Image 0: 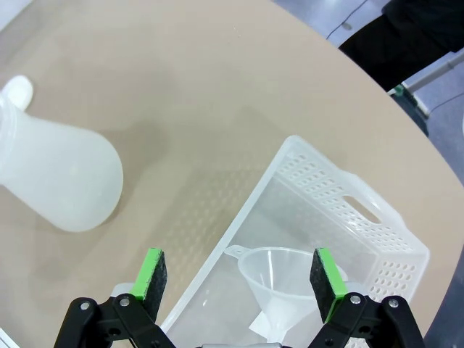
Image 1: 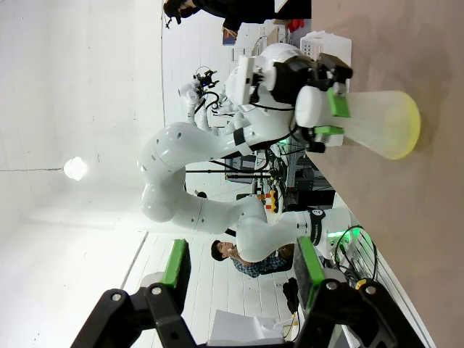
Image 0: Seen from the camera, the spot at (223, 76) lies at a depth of 295 mm.
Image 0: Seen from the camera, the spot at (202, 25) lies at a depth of 302 mm.
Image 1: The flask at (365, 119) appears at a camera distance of 307 mm.
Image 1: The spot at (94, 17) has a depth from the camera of 3414 mm.
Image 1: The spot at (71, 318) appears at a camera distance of 2131 mm.
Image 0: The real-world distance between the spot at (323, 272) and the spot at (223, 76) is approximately 253 mm.
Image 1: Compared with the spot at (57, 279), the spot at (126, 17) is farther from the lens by 969 mm.
